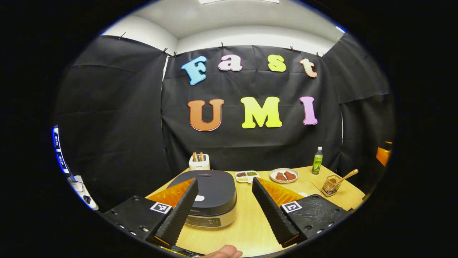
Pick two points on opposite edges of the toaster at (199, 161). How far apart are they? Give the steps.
Real size ≈ 12.0 cm
Edge pixels: (188, 161), (209, 161)
Size in pixels = 209 - 188 = 21 px
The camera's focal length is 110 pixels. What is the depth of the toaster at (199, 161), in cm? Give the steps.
Depth = focal length * real size / size in pixels = 110 * 12.0 / 21 = 62.9 cm
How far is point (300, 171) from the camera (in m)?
0.675
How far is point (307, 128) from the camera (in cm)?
85.2
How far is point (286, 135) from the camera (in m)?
0.894
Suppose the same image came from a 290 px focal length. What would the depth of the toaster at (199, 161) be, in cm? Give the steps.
Depth = focal length * real size / size in pixels = 290 * 12.0 / 21 = 165.7 cm
